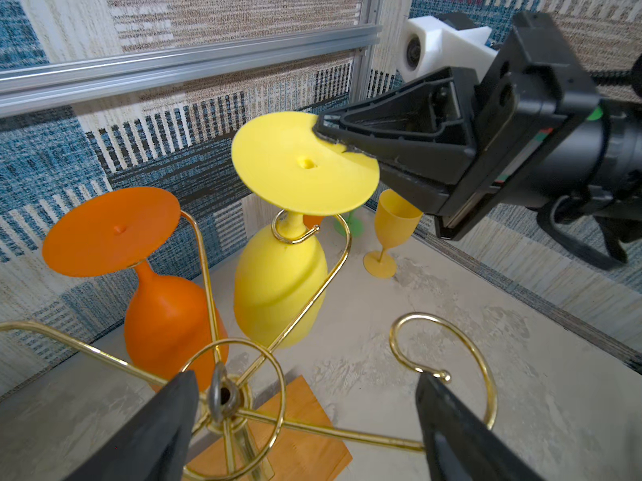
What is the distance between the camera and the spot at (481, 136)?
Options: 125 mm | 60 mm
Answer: 125 mm
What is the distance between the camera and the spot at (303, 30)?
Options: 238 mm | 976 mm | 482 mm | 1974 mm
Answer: 482 mm
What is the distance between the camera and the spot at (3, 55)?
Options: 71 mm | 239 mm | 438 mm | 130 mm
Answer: 239 mm
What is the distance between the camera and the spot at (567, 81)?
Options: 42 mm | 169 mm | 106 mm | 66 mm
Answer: 106 mm
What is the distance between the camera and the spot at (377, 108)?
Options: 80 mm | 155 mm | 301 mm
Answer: 155 mm
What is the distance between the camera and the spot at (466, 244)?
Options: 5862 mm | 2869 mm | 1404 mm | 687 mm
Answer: 687 mm
